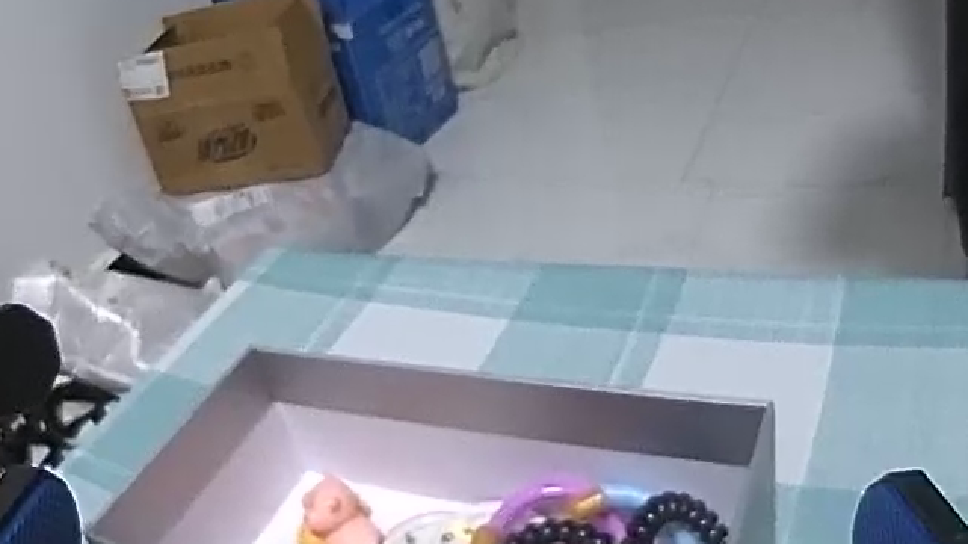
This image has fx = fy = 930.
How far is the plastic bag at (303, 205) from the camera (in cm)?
134.1
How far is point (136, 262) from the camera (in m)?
1.261
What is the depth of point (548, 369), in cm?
36.7
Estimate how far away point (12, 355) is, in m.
0.142
